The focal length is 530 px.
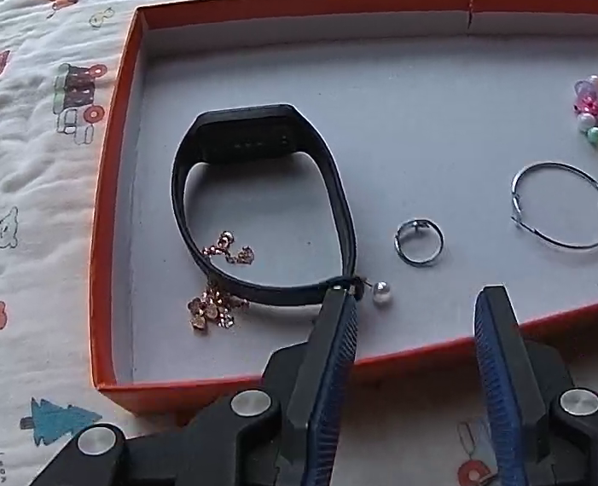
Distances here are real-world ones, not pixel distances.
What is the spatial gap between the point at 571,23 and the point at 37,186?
31.0cm

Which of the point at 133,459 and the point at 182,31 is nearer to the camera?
the point at 133,459

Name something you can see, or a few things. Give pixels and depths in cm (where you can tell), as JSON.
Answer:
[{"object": "black wristband", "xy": [253, 132], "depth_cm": 20.7}, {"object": "small ring", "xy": [420, 243]}, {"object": "pearl stud", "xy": [381, 296], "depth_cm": 18.7}, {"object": "orange tray", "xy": [104, 256], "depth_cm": 17.4}, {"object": "silver hoop", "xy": [560, 206]}]

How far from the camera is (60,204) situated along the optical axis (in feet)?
0.704

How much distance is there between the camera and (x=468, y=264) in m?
0.194

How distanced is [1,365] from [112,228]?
72mm

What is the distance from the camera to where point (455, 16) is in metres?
0.264

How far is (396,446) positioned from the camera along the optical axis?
16.0cm

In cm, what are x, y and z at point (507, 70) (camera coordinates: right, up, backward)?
(11.0, 9.2, -25.5)

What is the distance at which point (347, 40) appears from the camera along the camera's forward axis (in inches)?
10.52

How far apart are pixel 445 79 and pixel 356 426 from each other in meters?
0.176

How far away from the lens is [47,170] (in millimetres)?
224

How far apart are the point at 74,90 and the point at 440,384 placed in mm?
222

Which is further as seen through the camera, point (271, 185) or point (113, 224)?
point (271, 185)

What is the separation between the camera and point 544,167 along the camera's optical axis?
8.59 inches

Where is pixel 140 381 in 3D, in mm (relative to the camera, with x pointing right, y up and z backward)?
(-57, -49, -174)

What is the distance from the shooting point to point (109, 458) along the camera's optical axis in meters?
0.075

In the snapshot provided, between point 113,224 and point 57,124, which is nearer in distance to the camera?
point 113,224
